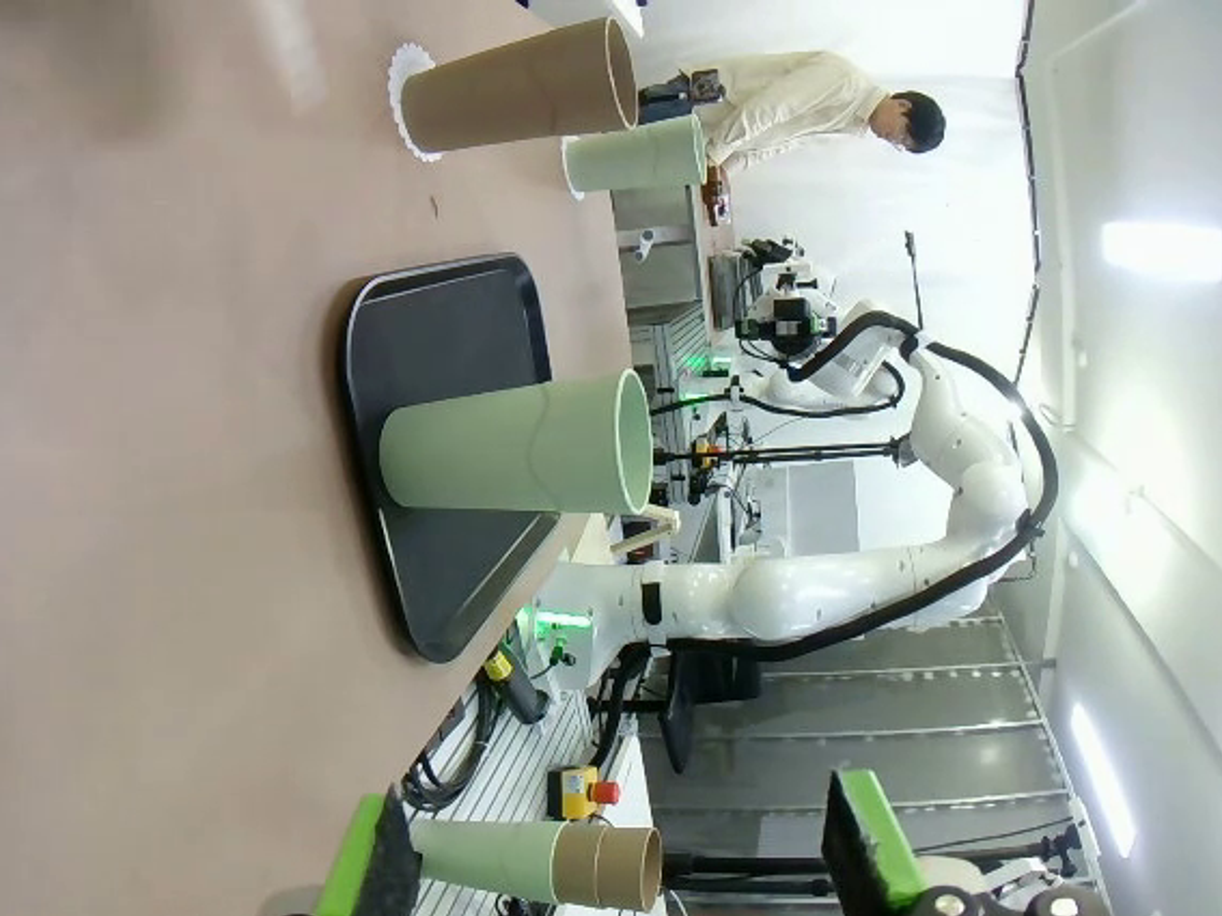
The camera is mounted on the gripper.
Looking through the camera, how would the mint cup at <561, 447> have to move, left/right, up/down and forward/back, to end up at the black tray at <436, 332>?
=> left by 10.7cm / up by 10.4cm / forward by 14.5cm
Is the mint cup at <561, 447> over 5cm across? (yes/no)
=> yes
